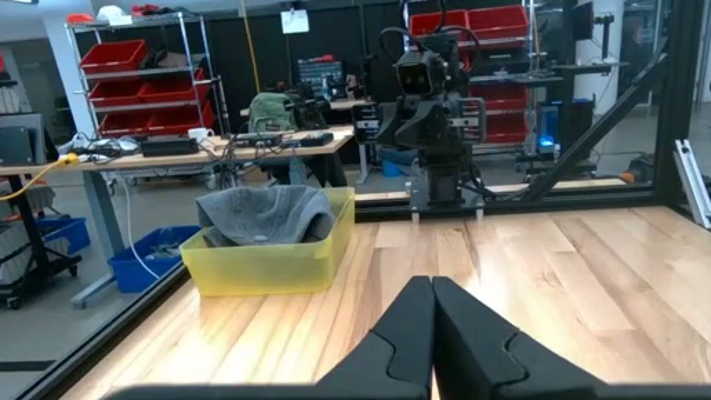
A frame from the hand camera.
- Camera distance of the surface at 630,188? I need it in metres.
- It's roughly 0.74 meters from the lens.
- Camera distance of the surface at 405,66? I need it in metres.
- It's roughly 0.59 meters from the lens.
- Camera distance of the surface at 565,195? I need it in metres.
- It's roughly 0.74 meters from the lens.
- Camera distance of the surface at 247,155? I need it in metres.
- It's roughly 2.19 meters from the lens.
- Camera distance of the surface at 521,14? I need it in metres.
- It's roughly 3.76 meters from the lens.
- Camera distance of the surface at 283,40? I need it in metres.
- It's roughly 4.36 meters from the lens.
- What's the z-distance of the surface at 544,14 from the camera? I need it in metres.
- Close to 3.85 meters.
